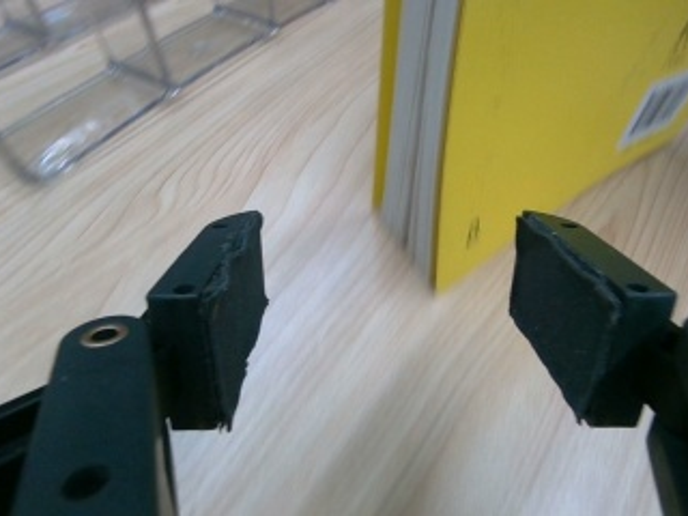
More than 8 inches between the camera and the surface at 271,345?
no
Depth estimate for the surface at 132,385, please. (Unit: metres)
roughly 0.062 metres
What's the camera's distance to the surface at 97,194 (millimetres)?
roughly 199 millimetres
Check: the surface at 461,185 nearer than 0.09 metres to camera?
no
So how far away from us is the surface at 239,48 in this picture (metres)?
roughly 0.269 metres
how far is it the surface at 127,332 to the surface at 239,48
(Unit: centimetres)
roughly 23.7 centimetres
